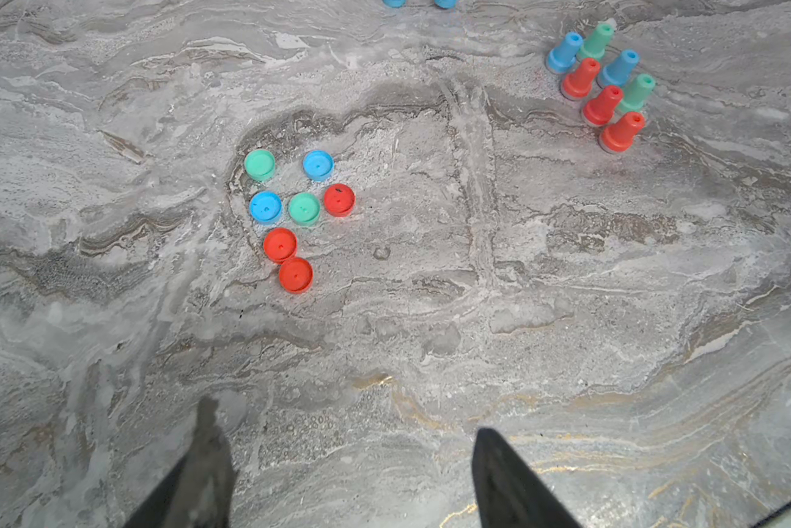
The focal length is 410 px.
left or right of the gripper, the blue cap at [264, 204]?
left

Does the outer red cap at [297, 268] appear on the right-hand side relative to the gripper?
no

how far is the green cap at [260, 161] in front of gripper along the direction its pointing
281 mm

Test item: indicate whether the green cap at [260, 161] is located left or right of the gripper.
left

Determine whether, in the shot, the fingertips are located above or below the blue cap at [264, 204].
below

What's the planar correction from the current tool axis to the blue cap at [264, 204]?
71 mm left, then 55 mm down

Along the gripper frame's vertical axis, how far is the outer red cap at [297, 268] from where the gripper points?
87 mm down

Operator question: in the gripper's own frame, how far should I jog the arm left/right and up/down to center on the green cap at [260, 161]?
79 mm left, then 31 mm down

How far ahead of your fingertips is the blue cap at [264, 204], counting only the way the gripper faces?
247 mm

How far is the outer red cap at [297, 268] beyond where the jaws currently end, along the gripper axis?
207 mm

